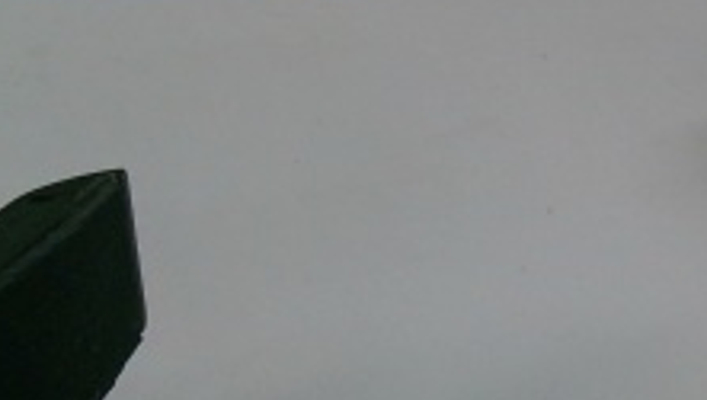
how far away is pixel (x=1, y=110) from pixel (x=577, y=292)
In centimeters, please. 23 centimeters
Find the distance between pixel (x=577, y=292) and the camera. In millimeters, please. 233 millimeters
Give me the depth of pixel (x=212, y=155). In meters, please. 0.27 meters
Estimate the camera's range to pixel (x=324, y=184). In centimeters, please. 26 centimeters
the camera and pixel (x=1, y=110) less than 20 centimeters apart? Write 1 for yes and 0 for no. 0
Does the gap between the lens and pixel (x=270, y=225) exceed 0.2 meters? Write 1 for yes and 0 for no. 1
